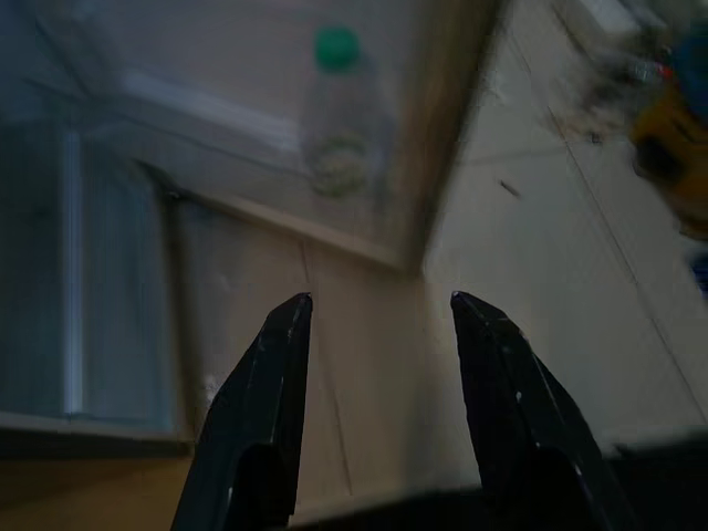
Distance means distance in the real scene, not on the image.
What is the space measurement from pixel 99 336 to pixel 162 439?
0.171 meters

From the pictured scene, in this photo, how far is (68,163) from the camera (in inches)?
22.42

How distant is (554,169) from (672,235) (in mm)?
252

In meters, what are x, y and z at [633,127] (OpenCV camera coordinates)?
(0.576, -0.283, 0.929)

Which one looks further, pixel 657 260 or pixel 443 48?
pixel 657 260

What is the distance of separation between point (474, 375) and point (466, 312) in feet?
0.049

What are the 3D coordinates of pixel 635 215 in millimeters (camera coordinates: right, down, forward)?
(548, -95, 877)

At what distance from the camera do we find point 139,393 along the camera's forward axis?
621mm

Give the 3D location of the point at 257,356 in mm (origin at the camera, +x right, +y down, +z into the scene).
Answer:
(-18, 17, 81)

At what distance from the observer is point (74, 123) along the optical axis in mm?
576

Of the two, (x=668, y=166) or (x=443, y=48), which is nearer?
(x=443, y=48)

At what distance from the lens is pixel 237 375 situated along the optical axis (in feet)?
0.258

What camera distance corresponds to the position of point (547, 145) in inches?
36.72

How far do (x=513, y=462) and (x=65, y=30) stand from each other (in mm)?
594

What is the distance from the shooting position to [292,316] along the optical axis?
0.095 metres

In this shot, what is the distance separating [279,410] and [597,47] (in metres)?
1.142

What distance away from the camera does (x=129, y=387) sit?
1.966 feet

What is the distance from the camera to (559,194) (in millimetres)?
891

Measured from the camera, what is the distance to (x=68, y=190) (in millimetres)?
554

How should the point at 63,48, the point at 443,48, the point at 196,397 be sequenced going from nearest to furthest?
the point at 443,48 < the point at 63,48 < the point at 196,397

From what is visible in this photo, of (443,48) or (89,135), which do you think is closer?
(443,48)

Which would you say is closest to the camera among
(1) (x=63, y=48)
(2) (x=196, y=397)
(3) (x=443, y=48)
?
(3) (x=443, y=48)

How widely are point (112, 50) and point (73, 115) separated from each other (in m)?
0.125
